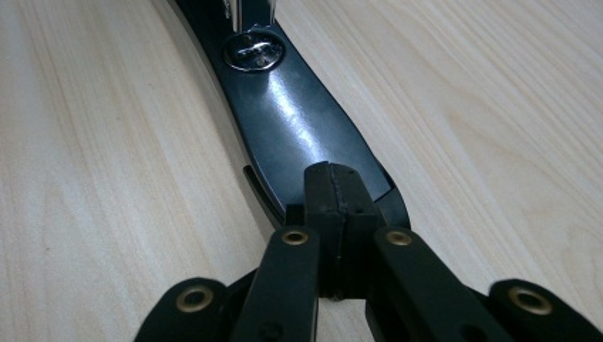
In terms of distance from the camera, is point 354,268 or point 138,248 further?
point 138,248

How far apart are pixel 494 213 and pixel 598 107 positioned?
0.341 feet

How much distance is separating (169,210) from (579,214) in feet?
0.607

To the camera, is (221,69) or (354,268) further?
(221,69)

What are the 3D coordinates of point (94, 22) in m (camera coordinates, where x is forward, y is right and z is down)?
(0.152, -0.102, -0.074)

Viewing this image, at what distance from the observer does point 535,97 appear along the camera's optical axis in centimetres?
17.1

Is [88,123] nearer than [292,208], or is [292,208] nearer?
[292,208]

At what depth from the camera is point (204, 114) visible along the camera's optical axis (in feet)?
0.458

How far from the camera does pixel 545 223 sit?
14.1 centimetres

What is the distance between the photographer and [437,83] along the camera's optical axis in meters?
0.166

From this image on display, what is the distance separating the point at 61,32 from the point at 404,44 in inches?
6.89

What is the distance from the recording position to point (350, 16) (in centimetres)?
17.7

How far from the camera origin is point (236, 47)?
0.136 m

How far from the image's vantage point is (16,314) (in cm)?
10.2

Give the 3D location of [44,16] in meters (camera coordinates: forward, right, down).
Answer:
(0.149, -0.124, -0.075)

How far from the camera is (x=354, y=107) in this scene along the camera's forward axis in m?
0.152

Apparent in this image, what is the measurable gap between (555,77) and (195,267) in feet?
0.717
